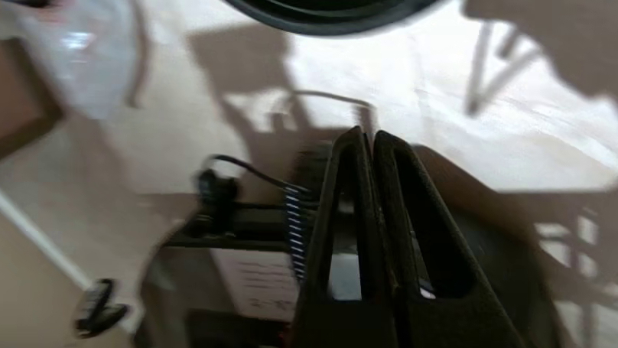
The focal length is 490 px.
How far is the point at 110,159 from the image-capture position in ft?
2.853

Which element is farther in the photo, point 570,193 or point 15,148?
point 15,148

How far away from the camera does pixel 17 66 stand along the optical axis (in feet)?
2.613

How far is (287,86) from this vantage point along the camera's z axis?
65.3cm

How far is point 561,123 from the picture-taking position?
54.0cm

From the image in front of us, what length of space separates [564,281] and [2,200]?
1.077m

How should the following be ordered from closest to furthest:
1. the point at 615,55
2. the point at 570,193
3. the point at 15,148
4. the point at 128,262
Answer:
the point at 615,55
the point at 570,193
the point at 15,148
the point at 128,262

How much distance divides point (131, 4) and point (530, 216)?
0.600 meters

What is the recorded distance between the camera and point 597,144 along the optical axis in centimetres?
53.7

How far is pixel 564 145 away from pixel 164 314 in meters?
0.504

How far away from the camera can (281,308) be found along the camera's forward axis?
0.497m

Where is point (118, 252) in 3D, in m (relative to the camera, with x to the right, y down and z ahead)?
(-0.383, 0.158, 1.015)

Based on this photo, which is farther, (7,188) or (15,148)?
(7,188)

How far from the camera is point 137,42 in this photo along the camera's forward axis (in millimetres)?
711

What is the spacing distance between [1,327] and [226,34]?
2.637 feet

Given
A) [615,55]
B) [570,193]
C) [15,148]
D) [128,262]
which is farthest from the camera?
[128,262]

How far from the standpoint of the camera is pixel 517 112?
55.3 cm

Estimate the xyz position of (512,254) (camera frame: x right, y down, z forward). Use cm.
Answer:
(25.0, 9.9, 60.1)

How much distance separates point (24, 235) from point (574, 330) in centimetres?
106.8

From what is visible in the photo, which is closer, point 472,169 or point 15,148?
point 472,169

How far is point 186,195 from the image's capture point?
33.27 inches

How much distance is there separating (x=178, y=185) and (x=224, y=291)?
35.9cm

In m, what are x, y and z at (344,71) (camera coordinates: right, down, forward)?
(0.043, -0.127, 0.610)
